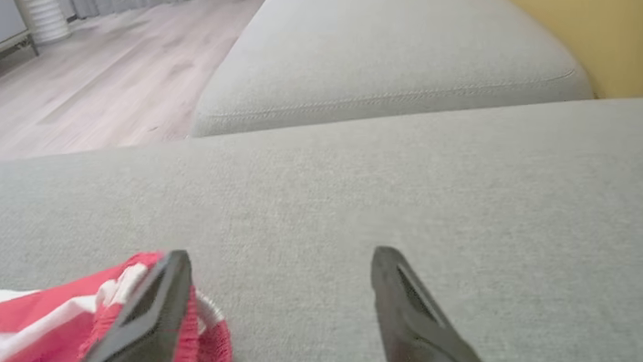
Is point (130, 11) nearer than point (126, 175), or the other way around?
point (126, 175)

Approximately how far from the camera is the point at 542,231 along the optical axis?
0.282 m

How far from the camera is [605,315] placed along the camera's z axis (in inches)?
8.97

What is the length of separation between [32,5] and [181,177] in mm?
3308

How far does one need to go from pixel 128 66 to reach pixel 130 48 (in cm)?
37.7

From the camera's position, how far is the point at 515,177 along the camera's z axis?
1.098 feet

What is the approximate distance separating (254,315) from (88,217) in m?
0.189

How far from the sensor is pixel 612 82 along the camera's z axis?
2.020 feet

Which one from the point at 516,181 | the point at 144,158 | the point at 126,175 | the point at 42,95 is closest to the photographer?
the point at 516,181

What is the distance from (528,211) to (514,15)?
1.877 ft

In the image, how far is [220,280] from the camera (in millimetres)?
267

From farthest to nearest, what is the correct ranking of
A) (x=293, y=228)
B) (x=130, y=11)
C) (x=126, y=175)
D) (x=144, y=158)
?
1. (x=130, y=11)
2. (x=144, y=158)
3. (x=126, y=175)
4. (x=293, y=228)

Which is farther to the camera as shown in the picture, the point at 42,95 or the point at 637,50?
the point at 42,95

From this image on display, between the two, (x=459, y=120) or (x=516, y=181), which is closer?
(x=516, y=181)

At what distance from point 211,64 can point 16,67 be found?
1501 millimetres

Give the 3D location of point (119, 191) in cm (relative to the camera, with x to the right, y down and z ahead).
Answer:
(-17.6, 0.9, 37.8)

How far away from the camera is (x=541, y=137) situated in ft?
1.267

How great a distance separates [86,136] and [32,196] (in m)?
1.299

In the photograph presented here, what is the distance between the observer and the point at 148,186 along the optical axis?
381 mm

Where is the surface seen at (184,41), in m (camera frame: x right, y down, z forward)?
(-0.767, -0.778, 2.527)

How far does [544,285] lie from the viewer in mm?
246

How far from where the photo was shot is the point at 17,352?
0.206 meters

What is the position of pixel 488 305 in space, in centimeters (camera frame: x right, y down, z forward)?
(8.7, 6.5, 23.8)
